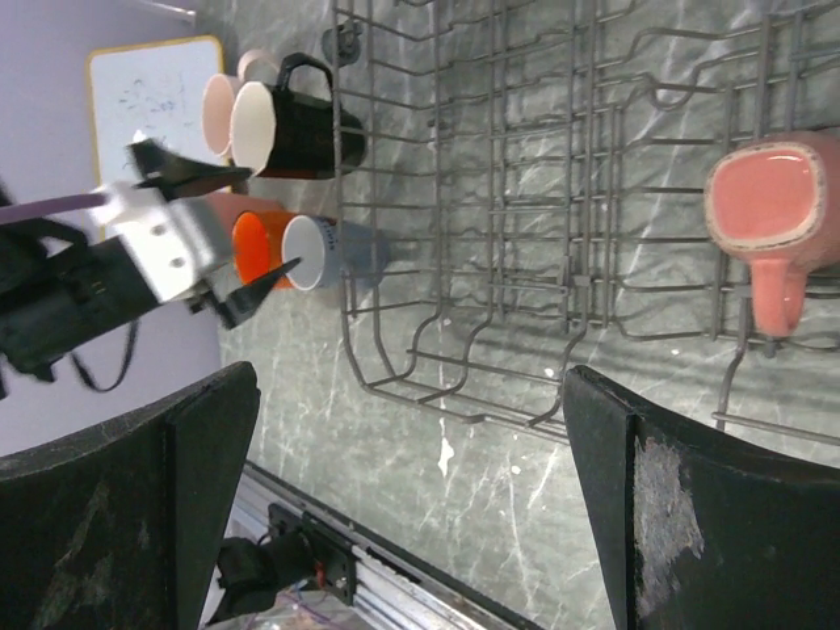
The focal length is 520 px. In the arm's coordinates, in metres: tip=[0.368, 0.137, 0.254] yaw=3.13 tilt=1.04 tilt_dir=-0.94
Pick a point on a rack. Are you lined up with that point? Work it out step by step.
Rack: at (546, 134)
Spot straight below the gripper: (704, 304)
Gap right in the image ≈ -0.116 m
Gap up in the image ≈ 0.119 m
Image right, in the arm's axes = (cos(yaw), sin(yaw)) = (cos(3.13), sin(3.13)) = (-1.000, 0.012)
Image up, in the arm's axes = (-sin(yaw), cos(yaw)) = (-0.012, -1.000)
Move = gap right × image right + gap up × image up = -0.116 × (-1.000, 0.012) + 0.119 × (-0.012, -1.000) = (0.115, -0.120) m
New position = tip + move = (0.368, 0.137) + (0.115, -0.120) = (0.483, 0.017) m
Distance to move = √(0.115² + (-0.120)²) = 0.166 m
Lined up (within 0.02 m)? 0.166 ≥ 0.02, so no
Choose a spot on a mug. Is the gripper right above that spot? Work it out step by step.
Mug: at (775, 190)
Spot straight below the gripper: (704, 304)
Gap right in the image ≈ 0.054 m
Gap up in the image ≈ 0.058 m
Image right, in the arm's axes = (cos(yaw), sin(yaw)) = (cos(3.13), sin(3.13)) = (-1.000, 0.012)
Image up, in the arm's axes = (-sin(yaw), cos(yaw)) = (-0.012, -1.000)
Move = gap right × image right + gap up × image up = 0.054 × (-1.000, 0.012) + 0.058 × (-0.012, -1.000) = (-0.055, -0.057) m
New position = tip + move = (0.368, 0.137) + (-0.055, -0.057) = (0.313, 0.080) m
Distance to move = √((-0.055)² + (-0.057)²) = 0.079 m
Lined up (within 0.02 m)? 0.079 ≥ 0.02, so no
